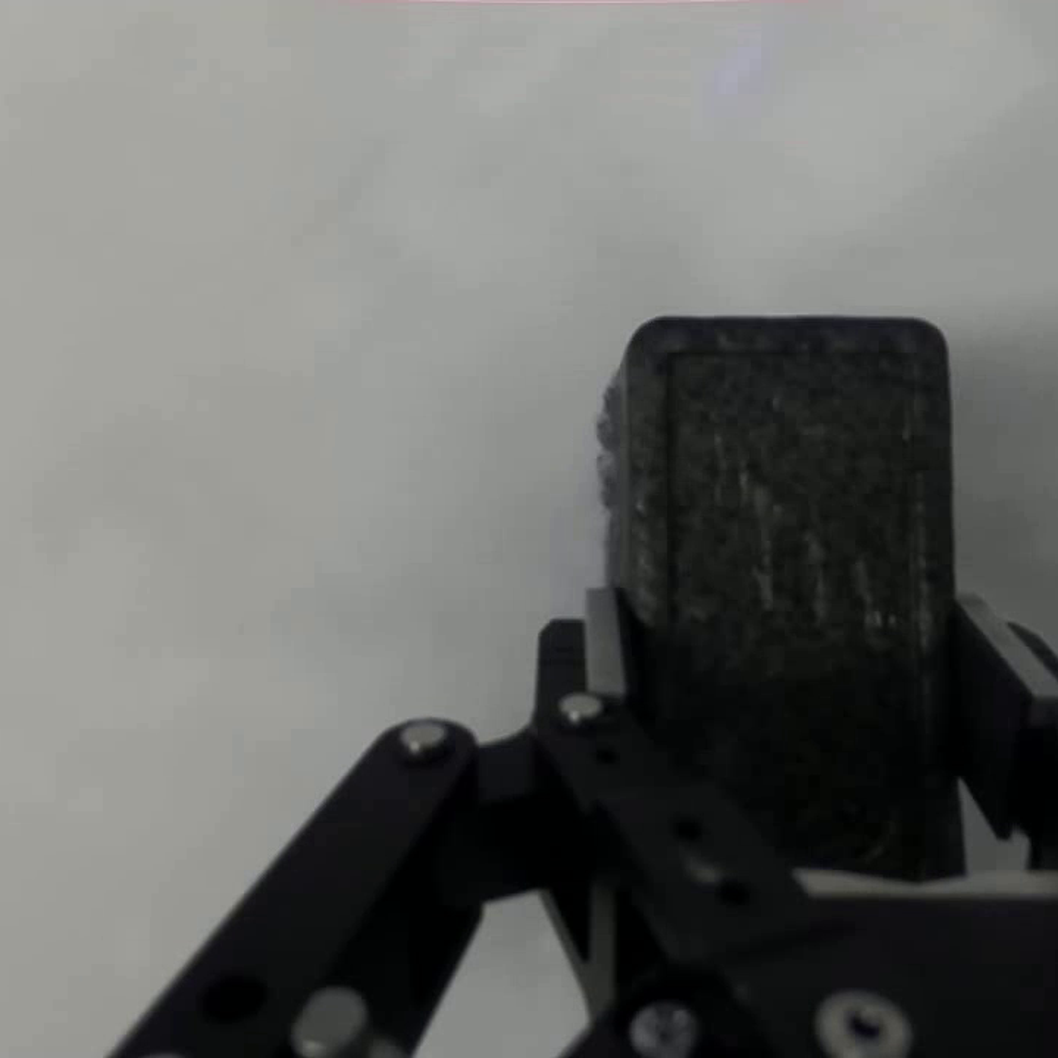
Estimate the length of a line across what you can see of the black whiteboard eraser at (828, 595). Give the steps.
Physical size ≈ 5.1 cm
Endpoints: (626, 599), (951, 593)
Apparent size = √((951 - 626)² + (599 - 593)²) = 325 px
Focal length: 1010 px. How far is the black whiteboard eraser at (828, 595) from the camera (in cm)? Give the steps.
Distance = focal length · physical size / apparent size = 1010 · 5.1 / 325 = 15.8 cm
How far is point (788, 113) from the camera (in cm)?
23.1
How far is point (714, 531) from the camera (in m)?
0.16
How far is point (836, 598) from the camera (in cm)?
15.6
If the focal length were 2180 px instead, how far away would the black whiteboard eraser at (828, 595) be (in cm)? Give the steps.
Distance = focal length · physical size / apparent size = 2180 · 5.1 / 325 = 34.2 cm
